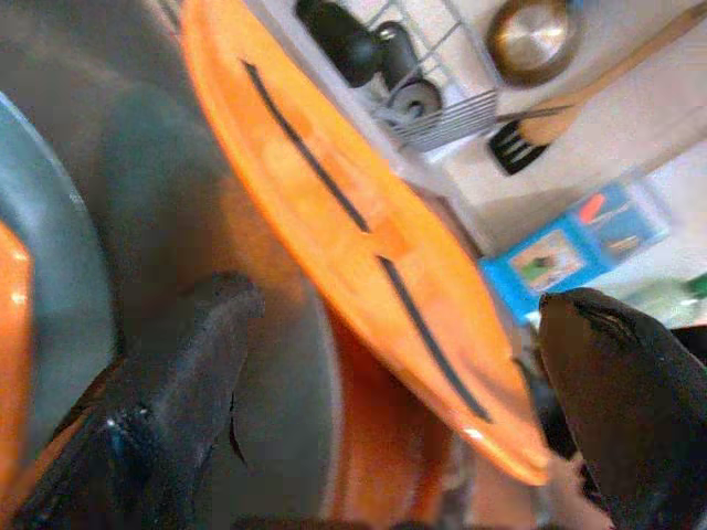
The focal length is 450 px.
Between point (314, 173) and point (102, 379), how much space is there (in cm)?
13.2

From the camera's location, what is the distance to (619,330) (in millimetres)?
76

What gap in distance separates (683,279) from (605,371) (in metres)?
0.772

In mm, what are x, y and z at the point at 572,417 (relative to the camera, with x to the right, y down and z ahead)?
(43, 30, 89)

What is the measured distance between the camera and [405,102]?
1.648 ft

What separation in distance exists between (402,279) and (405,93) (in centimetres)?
36.5

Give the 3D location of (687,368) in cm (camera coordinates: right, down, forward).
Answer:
(5.0, 1.5, 6.6)

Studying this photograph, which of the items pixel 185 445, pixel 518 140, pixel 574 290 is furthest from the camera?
pixel 518 140

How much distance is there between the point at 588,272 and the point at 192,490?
654 millimetres

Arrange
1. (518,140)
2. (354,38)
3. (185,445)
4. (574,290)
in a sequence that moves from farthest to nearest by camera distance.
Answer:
(518,140) > (354,38) > (574,290) > (185,445)

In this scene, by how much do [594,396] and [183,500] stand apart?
0.072m

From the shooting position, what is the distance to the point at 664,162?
0.671 m

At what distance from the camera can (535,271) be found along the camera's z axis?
644 millimetres

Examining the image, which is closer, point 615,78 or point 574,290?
point 574,290

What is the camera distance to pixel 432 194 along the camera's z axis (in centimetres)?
59.5

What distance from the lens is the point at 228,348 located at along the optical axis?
8.2 centimetres

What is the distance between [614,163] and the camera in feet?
2.282

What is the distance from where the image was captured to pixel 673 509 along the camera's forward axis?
6.2 centimetres

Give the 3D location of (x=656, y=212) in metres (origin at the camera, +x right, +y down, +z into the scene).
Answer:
(0.424, -0.078, 0.623)

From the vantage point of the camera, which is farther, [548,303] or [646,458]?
[548,303]

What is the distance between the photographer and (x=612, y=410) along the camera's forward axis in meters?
0.076

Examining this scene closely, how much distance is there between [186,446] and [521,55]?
0.782 m

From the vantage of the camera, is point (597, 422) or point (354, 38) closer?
point (597, 422)
